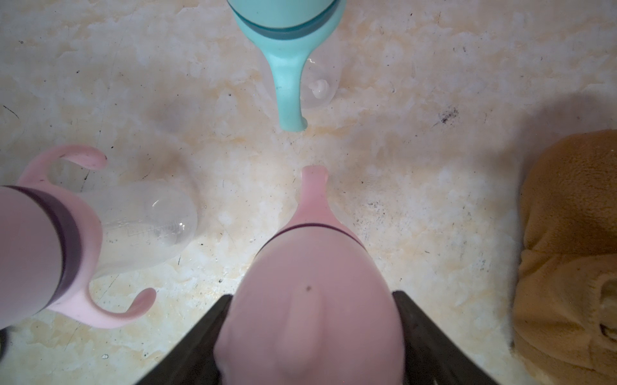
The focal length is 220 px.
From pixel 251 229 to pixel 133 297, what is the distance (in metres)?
0.160

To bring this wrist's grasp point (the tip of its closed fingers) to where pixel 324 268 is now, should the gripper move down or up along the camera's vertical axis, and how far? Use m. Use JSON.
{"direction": "up", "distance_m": 0.026}

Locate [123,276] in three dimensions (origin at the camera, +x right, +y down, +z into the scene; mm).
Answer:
(-221, 96, 253)

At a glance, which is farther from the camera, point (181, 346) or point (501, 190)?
point (501, 190)

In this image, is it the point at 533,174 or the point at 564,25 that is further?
the point at 564,25

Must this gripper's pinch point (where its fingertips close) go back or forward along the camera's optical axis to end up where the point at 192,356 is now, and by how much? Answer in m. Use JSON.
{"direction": "back", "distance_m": 0.030}

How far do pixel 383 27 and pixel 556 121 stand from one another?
0.213 m

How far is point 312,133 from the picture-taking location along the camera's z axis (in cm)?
24.5

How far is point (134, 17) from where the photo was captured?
257 mm

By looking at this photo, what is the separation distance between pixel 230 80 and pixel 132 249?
217 millimetres

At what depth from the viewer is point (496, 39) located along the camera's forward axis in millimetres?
238

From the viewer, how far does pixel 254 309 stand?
0.066 meters

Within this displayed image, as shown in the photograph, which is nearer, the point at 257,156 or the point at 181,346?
the point at 181,346

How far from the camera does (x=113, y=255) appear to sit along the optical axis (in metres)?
0.254

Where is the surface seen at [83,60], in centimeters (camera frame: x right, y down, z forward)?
(-27.2, -14.4, 25.7)

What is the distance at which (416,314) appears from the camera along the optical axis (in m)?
0.079

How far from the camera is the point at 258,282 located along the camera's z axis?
2.84 inches

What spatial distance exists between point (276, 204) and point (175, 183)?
0.120 meters

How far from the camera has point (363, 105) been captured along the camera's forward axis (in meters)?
0.243

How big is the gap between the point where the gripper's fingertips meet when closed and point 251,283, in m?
0.036

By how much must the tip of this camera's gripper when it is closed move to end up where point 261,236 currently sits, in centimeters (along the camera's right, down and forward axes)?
(-5.7, 0.0, 15.2)

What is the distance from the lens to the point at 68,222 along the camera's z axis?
12.1 centimetres

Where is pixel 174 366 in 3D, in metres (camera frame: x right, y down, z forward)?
(-0.038, 0.047, 0.061)

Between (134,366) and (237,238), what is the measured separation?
0.617ft

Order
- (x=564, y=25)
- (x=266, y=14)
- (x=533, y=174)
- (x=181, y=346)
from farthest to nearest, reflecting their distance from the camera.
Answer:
(x=564, y=25) → (x=533, y=174) → (x=266, y=14) → (x=181, y=346)

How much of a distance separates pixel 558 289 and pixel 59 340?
506mm

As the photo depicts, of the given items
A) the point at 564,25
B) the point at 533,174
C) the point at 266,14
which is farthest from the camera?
the point at 564,25
